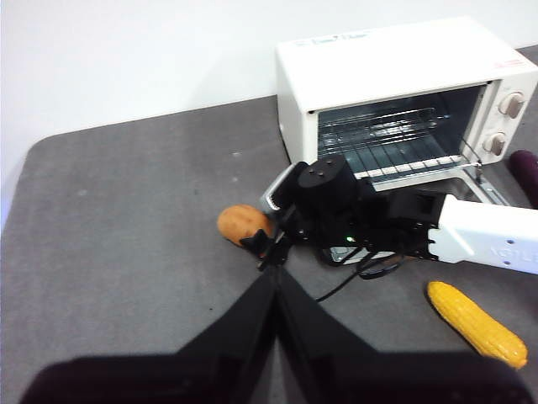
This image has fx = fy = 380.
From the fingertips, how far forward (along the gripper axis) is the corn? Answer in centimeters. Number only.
27.3
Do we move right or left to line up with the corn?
right
